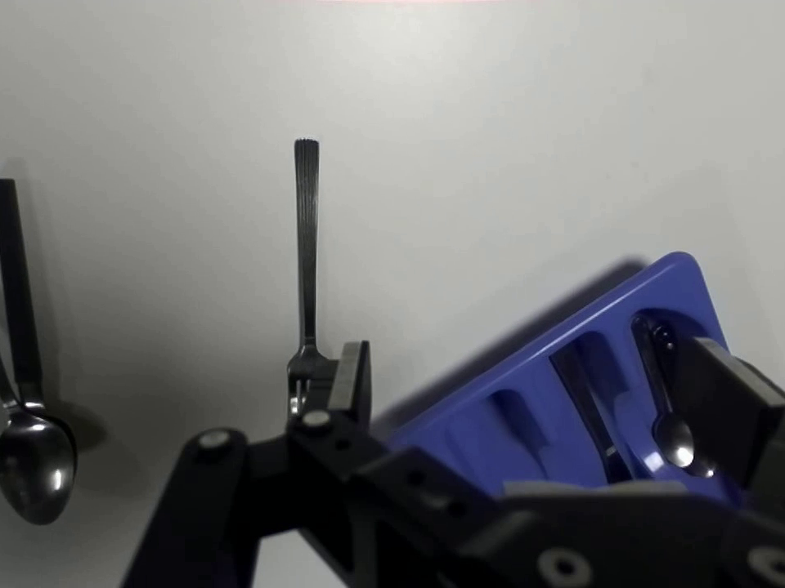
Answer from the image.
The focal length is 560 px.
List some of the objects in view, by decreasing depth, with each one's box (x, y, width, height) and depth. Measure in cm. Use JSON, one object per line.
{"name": "metal spoon", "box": [632, 316, 82, 162], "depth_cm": 44.0}
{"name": "blue cutlery tray", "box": [387, 252, 352, 249], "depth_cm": 40.7}
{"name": "metal fork", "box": [287, 139, 43, 278], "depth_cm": 35.5}

